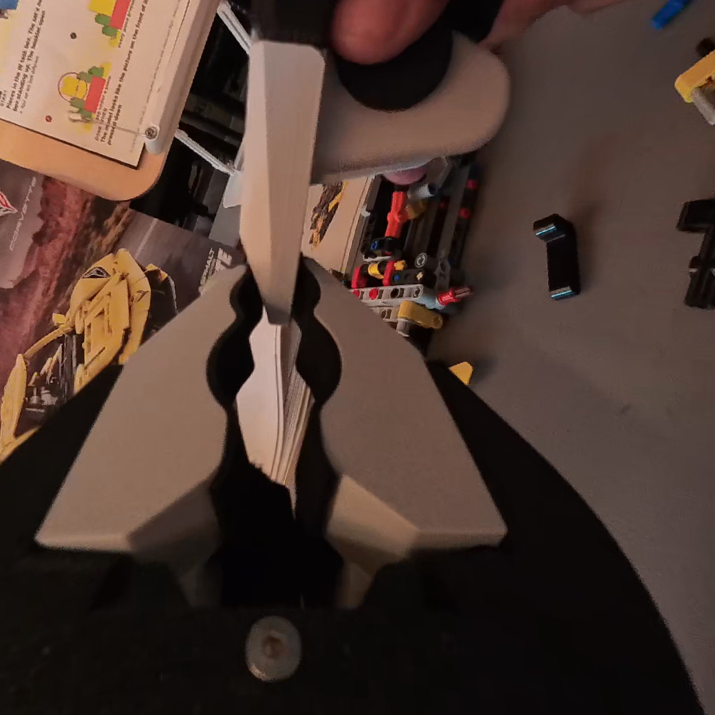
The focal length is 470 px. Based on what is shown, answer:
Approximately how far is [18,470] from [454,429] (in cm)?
7.2

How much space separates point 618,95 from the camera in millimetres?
197

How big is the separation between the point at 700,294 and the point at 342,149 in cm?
11.7

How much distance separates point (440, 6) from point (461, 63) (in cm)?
1.4

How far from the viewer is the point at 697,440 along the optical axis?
15.4 centimetres

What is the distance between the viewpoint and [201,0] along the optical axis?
407 mm

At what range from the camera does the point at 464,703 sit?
0.051 m

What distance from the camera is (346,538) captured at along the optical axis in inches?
2.90

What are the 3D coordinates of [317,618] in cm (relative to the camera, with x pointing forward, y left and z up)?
(5.4, 0.5, -2.9)

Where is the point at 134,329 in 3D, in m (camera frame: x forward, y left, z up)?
(0.445, 0.230, 0.030)

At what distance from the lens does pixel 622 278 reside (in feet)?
0.591

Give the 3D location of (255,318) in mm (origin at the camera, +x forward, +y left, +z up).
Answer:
(117, 27, 11)

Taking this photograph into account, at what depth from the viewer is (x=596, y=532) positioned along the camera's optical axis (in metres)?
0.074

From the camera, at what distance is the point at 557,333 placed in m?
0.194

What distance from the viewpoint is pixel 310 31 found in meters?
0.087
